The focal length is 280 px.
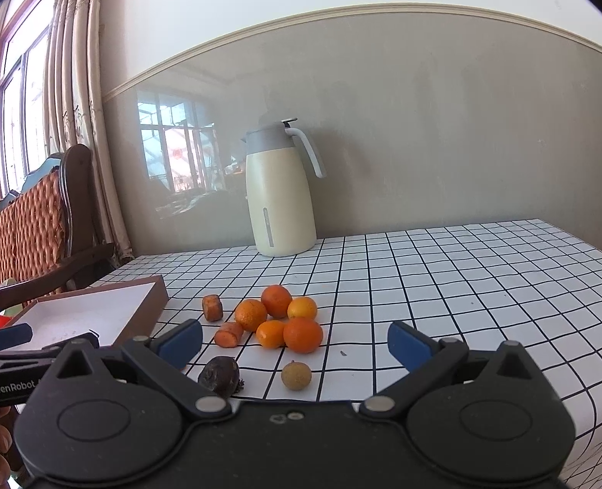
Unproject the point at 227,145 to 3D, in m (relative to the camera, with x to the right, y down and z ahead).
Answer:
(-0.183, -0.250, 0.677)

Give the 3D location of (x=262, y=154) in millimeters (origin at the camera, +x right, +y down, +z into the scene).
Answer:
(-75, -176, 538)

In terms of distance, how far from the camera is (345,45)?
0.55m

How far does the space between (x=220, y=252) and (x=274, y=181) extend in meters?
0.25

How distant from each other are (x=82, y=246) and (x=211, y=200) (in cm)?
43.1

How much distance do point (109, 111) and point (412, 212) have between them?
37.61 inches

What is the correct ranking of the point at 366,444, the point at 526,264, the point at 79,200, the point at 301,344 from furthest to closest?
the point at 79,200 > the point at 526,264 > the point at 301,344 > the point at 366,444

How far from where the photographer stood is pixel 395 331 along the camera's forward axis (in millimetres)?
117

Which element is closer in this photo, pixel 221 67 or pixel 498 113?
pixel 498 113

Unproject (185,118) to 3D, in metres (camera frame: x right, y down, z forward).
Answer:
(-0.308, -0.342, 0.676)

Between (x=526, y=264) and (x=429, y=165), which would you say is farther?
(x=429, y=165)

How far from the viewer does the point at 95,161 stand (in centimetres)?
71.0

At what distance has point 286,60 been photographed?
0.59m

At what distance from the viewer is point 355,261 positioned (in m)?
0.50

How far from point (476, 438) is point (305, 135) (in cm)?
54.7

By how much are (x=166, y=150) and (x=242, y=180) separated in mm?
253

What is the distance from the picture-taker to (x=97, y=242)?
75.6 cm

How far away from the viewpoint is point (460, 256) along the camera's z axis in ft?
1.42

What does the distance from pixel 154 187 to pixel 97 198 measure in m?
0.21

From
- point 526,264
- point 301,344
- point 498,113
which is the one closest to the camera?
point 301,344

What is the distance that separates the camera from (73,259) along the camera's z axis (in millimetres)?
591

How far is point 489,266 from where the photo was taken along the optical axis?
14.92 inches
